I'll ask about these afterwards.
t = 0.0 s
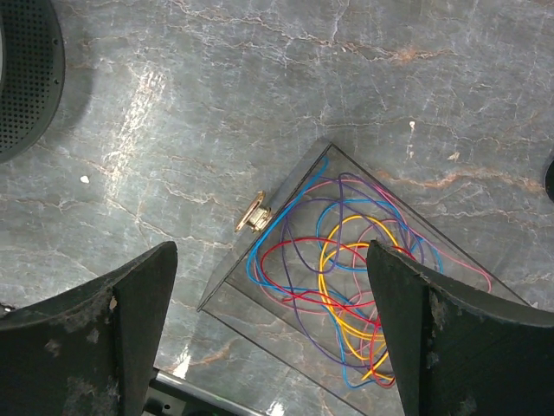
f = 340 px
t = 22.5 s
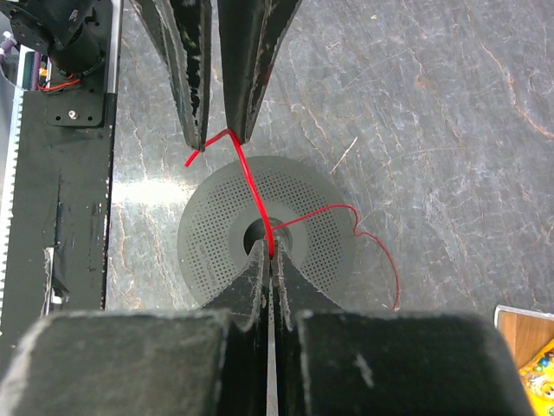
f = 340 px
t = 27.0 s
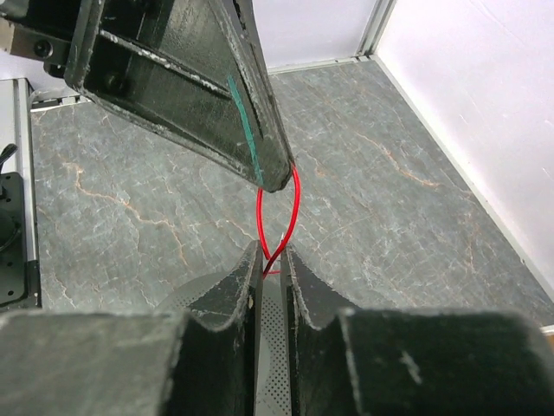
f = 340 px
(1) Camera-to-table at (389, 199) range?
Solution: About 582 mm.
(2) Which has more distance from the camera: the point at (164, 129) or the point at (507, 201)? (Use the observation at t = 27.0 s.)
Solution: The point at (507, 201).
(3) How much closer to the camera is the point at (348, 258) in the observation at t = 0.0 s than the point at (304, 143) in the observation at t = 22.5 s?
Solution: 158 mm.
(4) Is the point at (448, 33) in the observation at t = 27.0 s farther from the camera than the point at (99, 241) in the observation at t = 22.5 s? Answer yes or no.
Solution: Yes.
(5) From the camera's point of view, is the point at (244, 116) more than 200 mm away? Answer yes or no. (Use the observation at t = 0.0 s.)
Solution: Yes.
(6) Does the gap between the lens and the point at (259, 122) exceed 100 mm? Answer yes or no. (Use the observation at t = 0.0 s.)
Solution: Yes.
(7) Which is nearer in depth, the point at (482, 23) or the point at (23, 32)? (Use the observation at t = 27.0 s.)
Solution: The point at (23, 32).
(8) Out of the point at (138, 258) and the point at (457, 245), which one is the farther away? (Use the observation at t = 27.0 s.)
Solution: The point at (457, 245).
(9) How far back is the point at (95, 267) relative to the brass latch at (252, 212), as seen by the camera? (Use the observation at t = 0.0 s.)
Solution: About 54 mm.
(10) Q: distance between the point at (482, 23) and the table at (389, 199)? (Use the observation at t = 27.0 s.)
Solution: About 334 mm.
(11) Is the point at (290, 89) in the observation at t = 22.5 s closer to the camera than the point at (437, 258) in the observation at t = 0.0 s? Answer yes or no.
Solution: No.
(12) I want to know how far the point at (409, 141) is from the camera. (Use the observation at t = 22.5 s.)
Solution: About 487 mm.
